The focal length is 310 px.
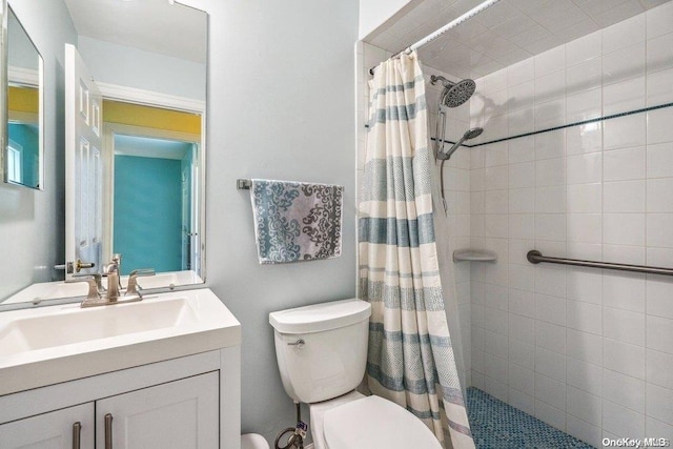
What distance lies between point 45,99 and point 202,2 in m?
0.67

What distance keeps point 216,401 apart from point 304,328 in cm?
44

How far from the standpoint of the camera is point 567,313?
1646 mm

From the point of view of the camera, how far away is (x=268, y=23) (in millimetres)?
1361

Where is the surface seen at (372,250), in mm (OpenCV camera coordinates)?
(178, 129, 1514)

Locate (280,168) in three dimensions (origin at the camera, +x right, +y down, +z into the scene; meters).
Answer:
(-0.25, -0.25, 1.38)

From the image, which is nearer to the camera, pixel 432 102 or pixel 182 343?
pixel 182 343

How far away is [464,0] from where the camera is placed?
1338 millimetres

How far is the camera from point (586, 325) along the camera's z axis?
1.57 m

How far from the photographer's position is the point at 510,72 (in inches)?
75.1

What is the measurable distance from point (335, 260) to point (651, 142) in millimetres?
1517

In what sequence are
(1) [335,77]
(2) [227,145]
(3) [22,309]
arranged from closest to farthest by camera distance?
(3) [22,309], (2) [227,145], (1) [335,77]

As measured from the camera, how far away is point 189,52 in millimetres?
1214

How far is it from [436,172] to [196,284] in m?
1.45

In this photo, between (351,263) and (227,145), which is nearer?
(227,145)

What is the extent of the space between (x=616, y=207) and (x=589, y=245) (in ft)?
0.71

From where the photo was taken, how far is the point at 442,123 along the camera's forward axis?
1.80 meters

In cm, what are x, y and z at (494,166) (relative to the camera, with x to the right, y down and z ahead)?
(102, -37, 198)

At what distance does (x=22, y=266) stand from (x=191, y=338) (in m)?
0.67

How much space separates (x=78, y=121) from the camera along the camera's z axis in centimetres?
106

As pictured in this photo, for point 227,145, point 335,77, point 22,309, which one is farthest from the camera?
point 335,77

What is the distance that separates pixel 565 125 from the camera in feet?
5.42
